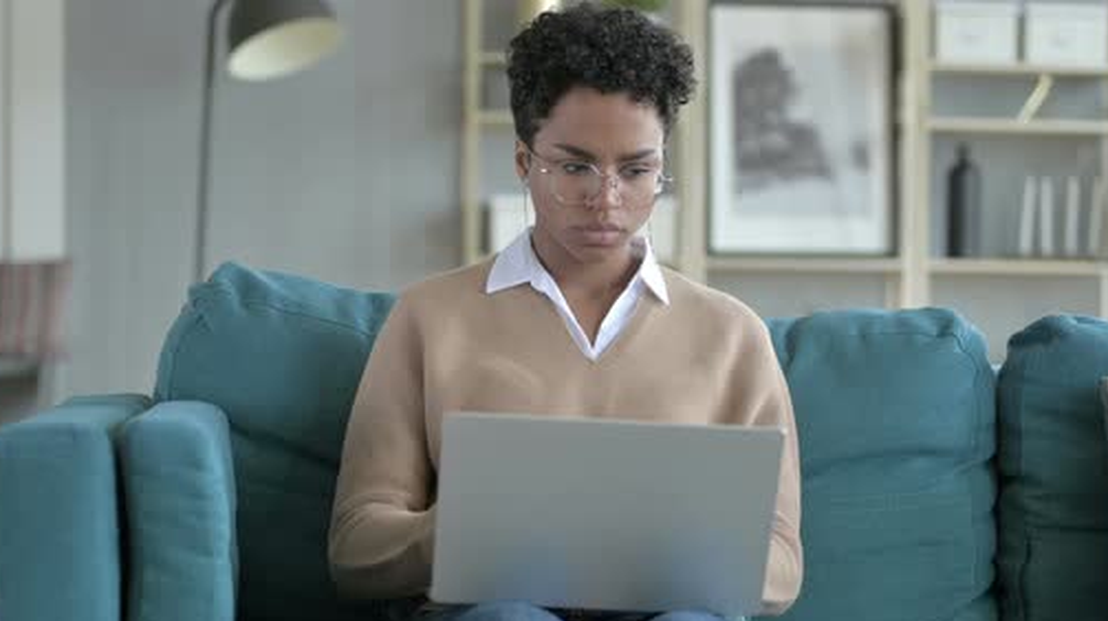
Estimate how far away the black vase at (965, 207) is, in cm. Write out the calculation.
Endpoints: (965, 143), (961, 257)
Physical size ≈ 32.9 cm
Apparent size = √((965 − 961)² + (257 − 143)²) = 114 px
Focal length ≈ 1720 px
Distance = focal length × physical size ÷ apparent size = 1720 × 32.9 ÷ 114 = 496.4 cm
